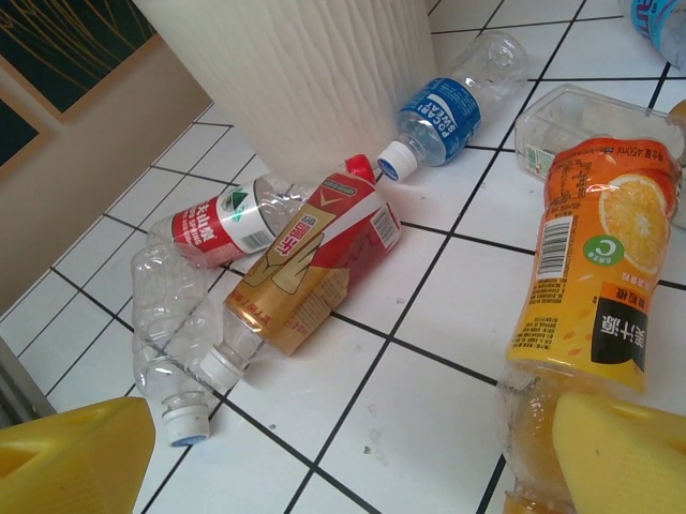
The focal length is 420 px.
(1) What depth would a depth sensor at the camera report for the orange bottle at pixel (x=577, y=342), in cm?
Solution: 18.9 centimetres
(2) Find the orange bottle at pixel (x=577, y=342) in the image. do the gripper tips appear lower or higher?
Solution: Lower
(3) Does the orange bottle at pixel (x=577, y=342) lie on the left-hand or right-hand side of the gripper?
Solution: Right
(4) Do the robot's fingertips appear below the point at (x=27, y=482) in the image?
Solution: No
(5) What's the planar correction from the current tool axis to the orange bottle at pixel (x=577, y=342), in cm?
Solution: Right: 10.3 centimetres; down: 4.4 centimetres
